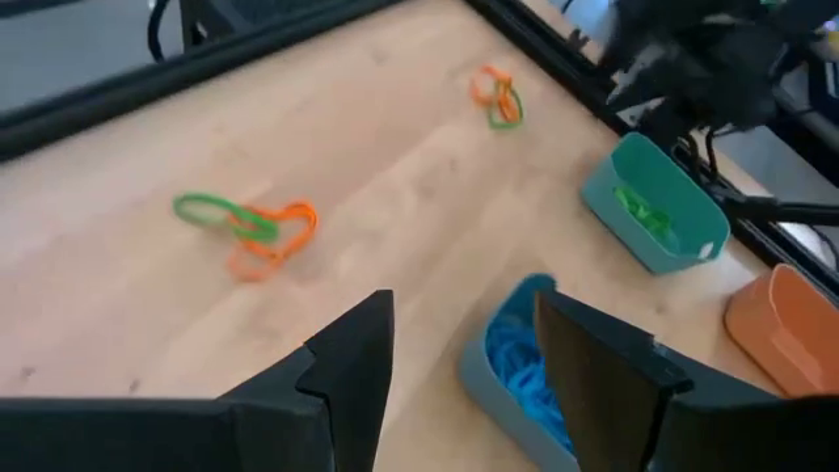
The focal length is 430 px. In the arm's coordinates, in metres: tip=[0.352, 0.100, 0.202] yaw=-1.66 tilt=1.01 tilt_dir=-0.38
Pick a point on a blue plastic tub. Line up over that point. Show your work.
Blue plastic tub: at (540, 445)
Going straight down, the gripper lands at: (305, 437)
Error right in the image ≈ 0.148 m
Error up in the image ≈ -0.001 m
Image right, in the arm's axes = (cos(yaw), sin(yaw)) = (cos(-1.66), sin(-1.66)) = (-0.089, -0.996)
Image up, in the arm's axes = (-sin(yaw), cos(yaw)) = (0.996, -0.089)
Move = error right × image right + error up × image up = 0.148 × (-0.089, -0.996) + (-0.001) × (0.996, -0.089) = (-0.014, -0.147) m
Target = tip + move = (0.352, 0.100) + (-0.014, -0.147) = (0.338, -0.047) m
Length of the move = √((-0.014)² + (-0.147)²) = 0.148 m
Already lined up (within 0.02 m)? 0.148 ≥ 0.02, so no
